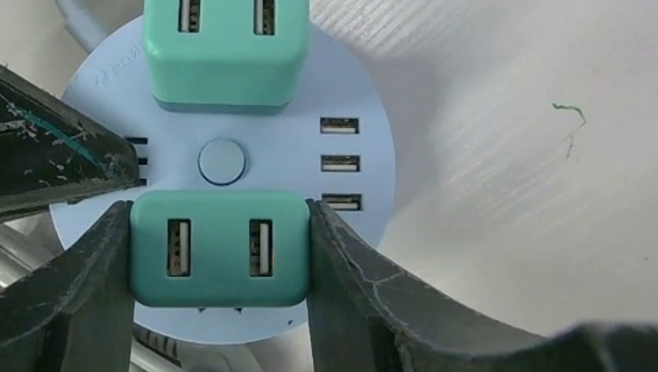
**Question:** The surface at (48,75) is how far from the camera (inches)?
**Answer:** 10.4 inches

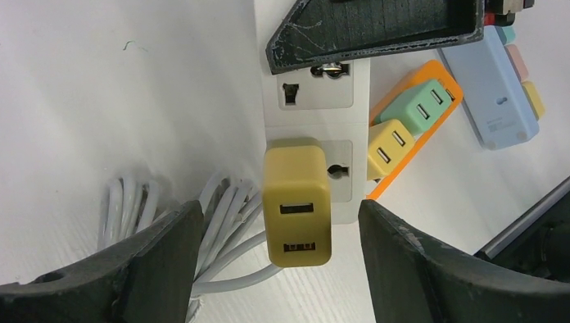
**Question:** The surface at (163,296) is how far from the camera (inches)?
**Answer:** 3.9 inches

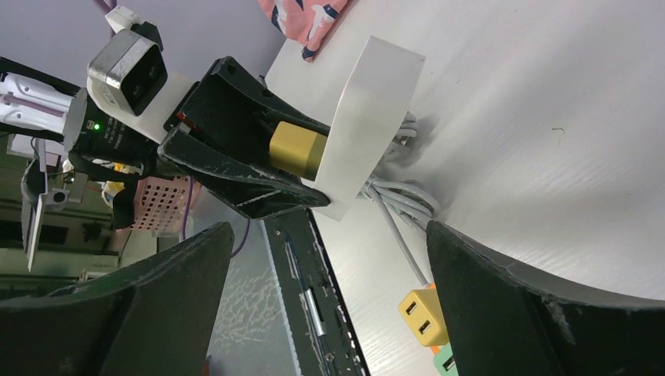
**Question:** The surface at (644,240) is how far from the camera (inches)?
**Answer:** 9.0 inches

